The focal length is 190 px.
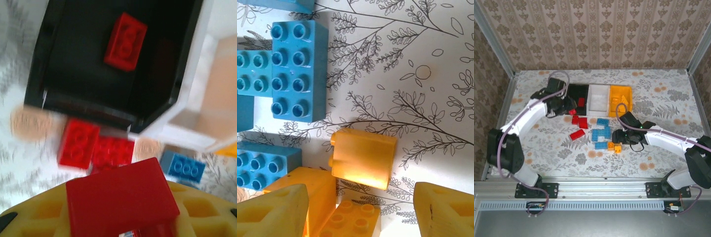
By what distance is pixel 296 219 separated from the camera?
0.260 feet

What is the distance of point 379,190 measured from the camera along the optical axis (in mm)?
138

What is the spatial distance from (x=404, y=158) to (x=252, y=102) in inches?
5.10

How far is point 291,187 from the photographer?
85mm

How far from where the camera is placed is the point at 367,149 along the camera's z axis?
120 millimetres

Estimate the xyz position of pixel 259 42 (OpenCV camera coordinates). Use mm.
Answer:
(-76, -60, 153)

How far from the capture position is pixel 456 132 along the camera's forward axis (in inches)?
4.58

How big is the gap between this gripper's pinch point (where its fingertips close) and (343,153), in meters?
0.036

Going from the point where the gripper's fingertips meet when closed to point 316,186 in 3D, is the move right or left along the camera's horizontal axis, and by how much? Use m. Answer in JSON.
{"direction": "left", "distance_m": 0.027}

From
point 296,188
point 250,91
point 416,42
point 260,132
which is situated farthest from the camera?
point 260,132

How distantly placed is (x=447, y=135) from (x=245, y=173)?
0.492 feet

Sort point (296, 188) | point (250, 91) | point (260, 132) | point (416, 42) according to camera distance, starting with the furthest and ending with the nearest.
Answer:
point (260, 132), point (250, 91), point (416, 42), point (296, 188)

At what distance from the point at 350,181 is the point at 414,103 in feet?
0.242

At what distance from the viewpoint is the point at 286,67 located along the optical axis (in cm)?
12.6

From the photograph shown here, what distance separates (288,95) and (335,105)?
0.033m

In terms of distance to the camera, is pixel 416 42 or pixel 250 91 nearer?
pixel 416 42

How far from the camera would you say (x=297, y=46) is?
12.1 cm

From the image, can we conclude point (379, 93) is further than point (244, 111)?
No

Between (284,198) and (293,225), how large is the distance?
0.038 feet

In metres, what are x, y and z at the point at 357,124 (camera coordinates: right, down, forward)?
(0.002, 0.004, 0.136)

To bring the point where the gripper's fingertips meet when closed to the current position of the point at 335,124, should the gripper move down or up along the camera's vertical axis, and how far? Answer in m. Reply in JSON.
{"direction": "up", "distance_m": 0.031}

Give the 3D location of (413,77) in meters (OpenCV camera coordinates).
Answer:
(0.036, -0.026, 0.120)

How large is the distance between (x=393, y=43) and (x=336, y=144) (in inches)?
2.92

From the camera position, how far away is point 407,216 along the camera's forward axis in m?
0.133

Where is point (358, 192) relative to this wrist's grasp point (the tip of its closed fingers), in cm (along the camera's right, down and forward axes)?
(-0.1, 2.0, 5.0)

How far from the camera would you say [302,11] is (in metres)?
0.129

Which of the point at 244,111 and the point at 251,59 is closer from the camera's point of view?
the point at 251,59
